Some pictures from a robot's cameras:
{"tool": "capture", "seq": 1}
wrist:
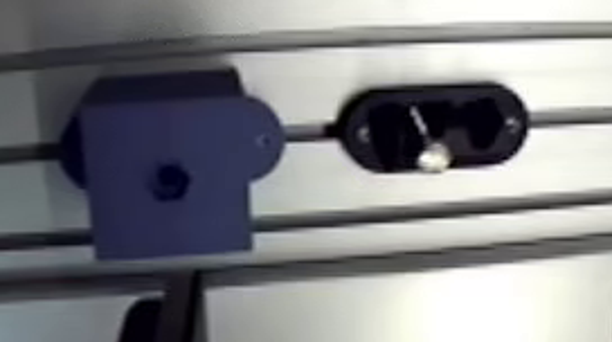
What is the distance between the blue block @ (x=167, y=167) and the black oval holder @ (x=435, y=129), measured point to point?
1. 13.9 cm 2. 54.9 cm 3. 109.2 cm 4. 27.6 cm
1
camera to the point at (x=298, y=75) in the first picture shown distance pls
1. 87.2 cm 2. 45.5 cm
2
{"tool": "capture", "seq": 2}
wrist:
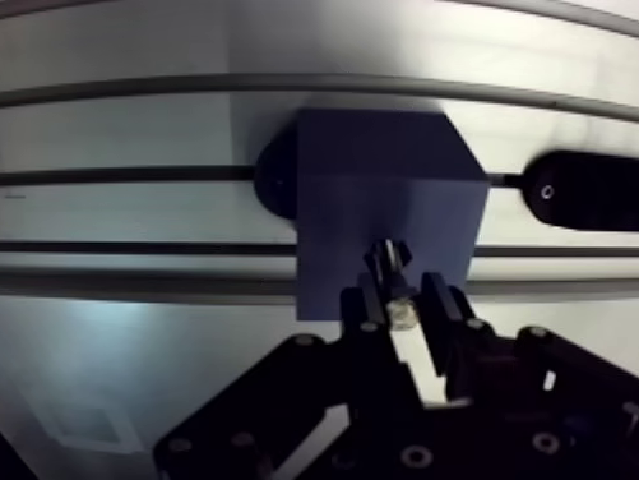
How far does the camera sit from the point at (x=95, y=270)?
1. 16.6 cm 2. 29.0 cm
2
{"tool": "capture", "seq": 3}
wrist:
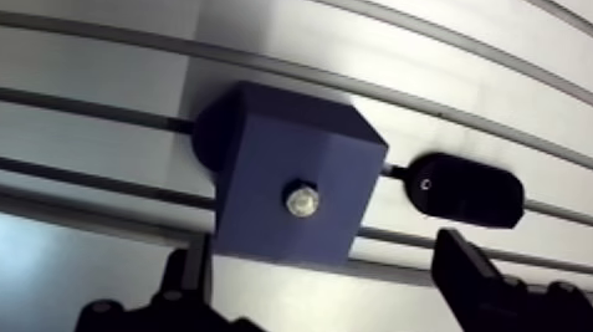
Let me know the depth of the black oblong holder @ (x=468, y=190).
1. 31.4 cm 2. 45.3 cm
1
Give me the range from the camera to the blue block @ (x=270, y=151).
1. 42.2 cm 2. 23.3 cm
2
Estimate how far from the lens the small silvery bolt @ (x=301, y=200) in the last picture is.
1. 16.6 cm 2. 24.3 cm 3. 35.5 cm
2
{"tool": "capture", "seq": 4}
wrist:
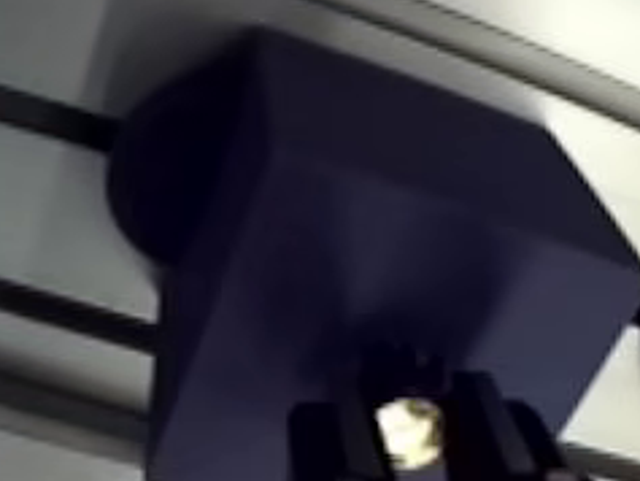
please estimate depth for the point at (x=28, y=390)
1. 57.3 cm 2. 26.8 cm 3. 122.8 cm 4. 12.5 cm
2
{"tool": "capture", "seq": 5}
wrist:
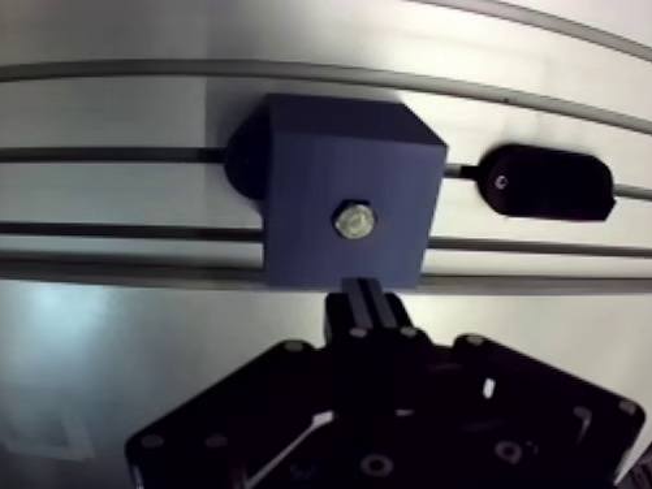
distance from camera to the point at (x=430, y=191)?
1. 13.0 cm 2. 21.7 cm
2
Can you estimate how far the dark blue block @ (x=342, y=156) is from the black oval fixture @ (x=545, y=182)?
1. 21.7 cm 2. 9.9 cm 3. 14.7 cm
3
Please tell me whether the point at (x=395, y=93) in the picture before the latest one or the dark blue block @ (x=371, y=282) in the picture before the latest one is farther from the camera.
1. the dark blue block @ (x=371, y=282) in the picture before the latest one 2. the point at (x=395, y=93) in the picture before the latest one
2
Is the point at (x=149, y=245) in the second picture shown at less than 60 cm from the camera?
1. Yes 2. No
1
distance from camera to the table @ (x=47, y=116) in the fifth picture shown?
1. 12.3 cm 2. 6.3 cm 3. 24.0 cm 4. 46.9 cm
3
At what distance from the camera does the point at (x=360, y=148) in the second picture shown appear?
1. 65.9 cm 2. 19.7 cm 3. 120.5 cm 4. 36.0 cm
2
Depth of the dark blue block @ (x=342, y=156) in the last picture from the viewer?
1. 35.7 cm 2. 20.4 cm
2
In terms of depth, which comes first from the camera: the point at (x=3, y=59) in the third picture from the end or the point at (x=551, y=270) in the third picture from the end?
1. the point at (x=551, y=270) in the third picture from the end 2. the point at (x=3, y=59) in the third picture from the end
2
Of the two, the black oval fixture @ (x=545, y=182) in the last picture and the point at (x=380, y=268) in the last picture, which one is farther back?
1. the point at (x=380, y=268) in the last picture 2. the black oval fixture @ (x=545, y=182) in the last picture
2
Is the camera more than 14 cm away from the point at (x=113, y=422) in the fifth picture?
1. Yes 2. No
1
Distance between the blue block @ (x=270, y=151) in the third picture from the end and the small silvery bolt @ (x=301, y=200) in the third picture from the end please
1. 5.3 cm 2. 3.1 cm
2
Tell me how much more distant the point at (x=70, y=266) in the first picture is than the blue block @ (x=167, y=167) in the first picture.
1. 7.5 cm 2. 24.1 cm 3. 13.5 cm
1
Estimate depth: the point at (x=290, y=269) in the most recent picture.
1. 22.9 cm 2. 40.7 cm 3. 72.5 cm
1
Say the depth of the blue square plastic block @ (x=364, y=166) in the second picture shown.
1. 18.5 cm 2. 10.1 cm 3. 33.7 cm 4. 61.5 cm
1
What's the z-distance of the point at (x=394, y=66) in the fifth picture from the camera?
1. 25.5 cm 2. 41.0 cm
1
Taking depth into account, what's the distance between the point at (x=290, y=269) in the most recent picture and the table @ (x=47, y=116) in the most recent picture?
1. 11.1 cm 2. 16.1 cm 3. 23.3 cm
2
